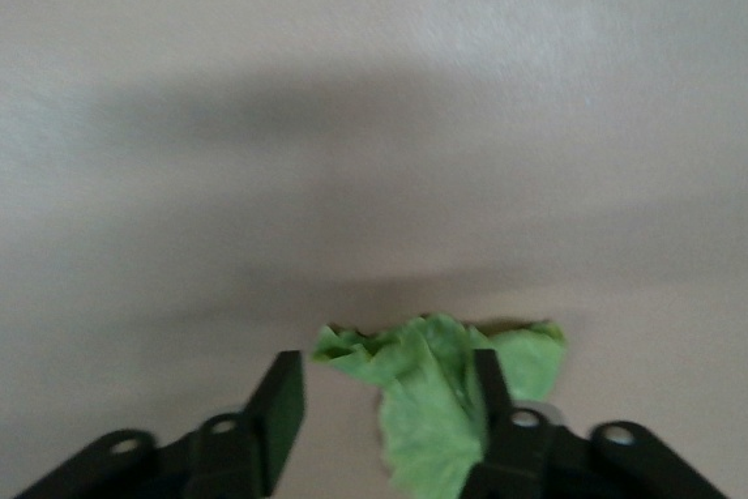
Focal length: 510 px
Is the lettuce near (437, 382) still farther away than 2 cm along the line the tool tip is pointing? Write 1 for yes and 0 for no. 1
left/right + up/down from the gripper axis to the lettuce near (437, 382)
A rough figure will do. right: 2 cm, then down: 3 cm
